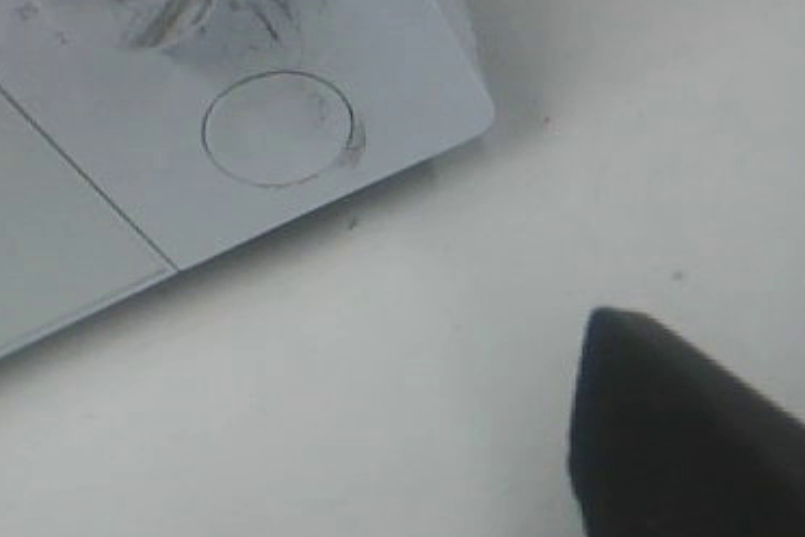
(1) How far are the tips of the gripper jaws from the round button at (x=278, y=128)?
Solution: I'd put it at 13.6 cm.
